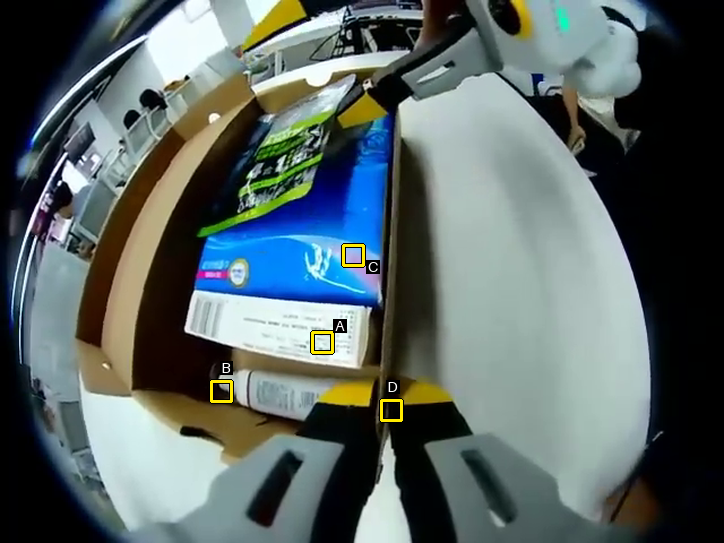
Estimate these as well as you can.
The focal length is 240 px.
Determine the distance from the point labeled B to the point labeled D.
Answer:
14.3 cm
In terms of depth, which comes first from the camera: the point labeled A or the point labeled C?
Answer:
The point labeled A
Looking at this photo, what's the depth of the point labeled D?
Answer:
7.8 cm
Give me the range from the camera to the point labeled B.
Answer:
13.5 cm
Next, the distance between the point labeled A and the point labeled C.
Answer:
4.8 cm
